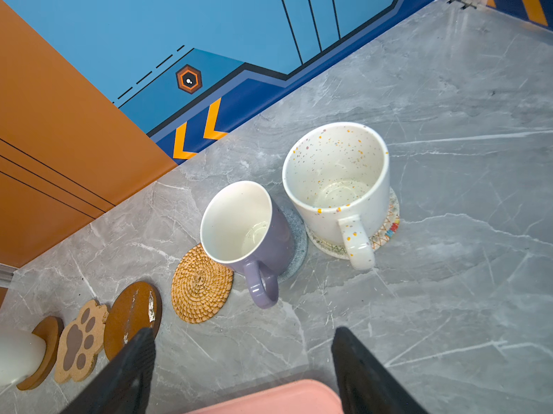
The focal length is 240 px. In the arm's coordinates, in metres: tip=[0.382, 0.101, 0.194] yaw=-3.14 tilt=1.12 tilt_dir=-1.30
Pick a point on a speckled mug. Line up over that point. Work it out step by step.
Speckled mug: at (335, 166)
Spot straight below the gripper: (336, 356)
Gap right in the picture ≈ 0.045 m
Gap up in the picture ≈ 0.173 m
Picture right, in the arm's axes = (cos(yaw), sin(yaw)) = (cos(-3.14), sin(-3.14)) = (-1.000, -0.002)
Picture up, in the arm's axes = (-sin(yaw), cos(yaw)) = (0.002, -1.000)
Move = gap right × picture right + gap up × picture up = 0.045 × (-1.000, -0.002) + 0.173 × (0.002, -1.000) = (-0.045, -0.173) m
New position = tip + move = (0.382, 0.101) + (-0.045, -0.173) = (0.337, -0.072) m
Length of the move = √((-0.045)² + (-0.173)²) = 0.179 m
Lined up to begin with (within 0.02 m)? 0.179 ≥ 0.02, so no
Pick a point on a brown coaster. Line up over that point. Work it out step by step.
Brown coaster: at (202, 278)
Spot straight below the gripper: (336, 356)
Gap right in the picture ≈ -0.166 m
Gap up in the picture ≈ 0.093 m
Picture right, in the arm's axes = (cos(yaw), sin(yaw)) = (cos(-3.14), sin(-3.14)) = (-1.000, -0.002)
Picture up, in the arm's axes = (-sin(yaw), cos(yaw)) = (0.002, -1.000)
Move = gap right × picture right + gap up × picture up = -0.166 × (-1.000, -0.002) + 0.093 × (0.002, -1.000) = (0.166, -0.093) m
New position = tip + move = (0.382, 0.101) + (0.166, -0.093) = (0.548, 0.008) m
Length of the move = √(0.166² + (-0.093)²) = 0.190 m
Lined up to begin with (within 0.02 m)? 0.190 ≥ 0.02, so no
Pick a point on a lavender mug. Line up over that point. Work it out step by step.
Lavender mug: at (246, 236)
Spot straight below the gripper: (336, 356)
Gap right in the picture ≈ -0.087 m
Gap up in the picture ≈ 0.133 m
Picture right, in the arm's axes = (cos(yaw), sin(yaw)) = (cos(-3.14), sin(-3.14)) = (-1.000, -0.002)
Picture up, in the arm's axes = (-sin(yaw), cos(yaw)) = (0.002, -1.000)
Move = gap right × picture right + gap up × picture up = -0.087 × (-1.000, -0.002) + 0.133 × (0.002, -1.000) = (0.087, -0.133) m
New position = tip + move = (0.382, 0.101) + (0.087, -0.133) = (0.469, -0.032) m
Length of the move = √(0.087² + (-0.133)²) = 0.159 m
Lined up to begin with (within 0.02 m)? 0.159 ≥ 0.02, so no
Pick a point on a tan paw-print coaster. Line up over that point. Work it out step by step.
Tan paw-print coaster: at (82, 343)
Spot straight below the gripper: (336, 356)
Gap right in the picture ≈ -0.401 m
Gap up in the picture ≈ 0.027 m
Picture right, in the arm's axes = (cos(yaw), sin(yaw)) = (cos(-3.14), sin(-3.14)) = (-1.000, -0.002)
Picture up, in the arm's axes = (-sin(yaw), cos(yaw)) = (0.002, -1.000)
Move = gap right × picture right + gap up × picture up = -0.401 × (-1.000, -0.002) + 0.027 × (0.002, -1.000) = (0.401, -0.026) m
New position = tip + move = (0.382, 0.101) + (0.401, -0.026) = (0.783, 0.075) m
Length of the move = √(0.401² + (-0.026)²) = 0.402 m
Lined up to begin with (within 0.02 m)? 0.402 ≥ 0.02, so no
